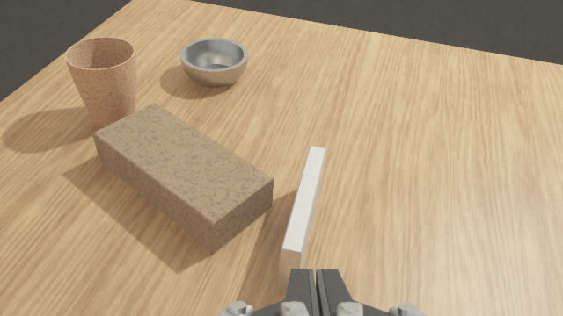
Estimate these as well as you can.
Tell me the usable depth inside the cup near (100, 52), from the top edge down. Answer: 5.5 centimeters
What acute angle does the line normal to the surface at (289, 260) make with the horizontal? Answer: 0°
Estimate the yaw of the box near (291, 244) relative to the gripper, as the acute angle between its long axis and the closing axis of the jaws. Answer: 78°
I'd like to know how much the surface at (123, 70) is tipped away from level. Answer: 86°
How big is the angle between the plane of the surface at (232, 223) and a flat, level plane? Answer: 90°
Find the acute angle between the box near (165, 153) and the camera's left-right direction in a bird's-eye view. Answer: 41°
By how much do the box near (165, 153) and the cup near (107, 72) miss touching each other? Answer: 2.0 centimeters
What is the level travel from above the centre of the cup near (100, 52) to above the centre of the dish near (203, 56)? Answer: 10.1 centimeters
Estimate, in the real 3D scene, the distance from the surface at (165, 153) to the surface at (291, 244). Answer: 11.5 centimeters
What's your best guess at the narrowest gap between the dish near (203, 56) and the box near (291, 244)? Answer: 13.0 centimeters
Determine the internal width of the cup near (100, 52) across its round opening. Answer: 4.7 centimeters
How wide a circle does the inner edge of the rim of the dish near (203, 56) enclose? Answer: 5.3 centimeters
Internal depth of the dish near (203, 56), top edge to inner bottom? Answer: 2.1 centimeters
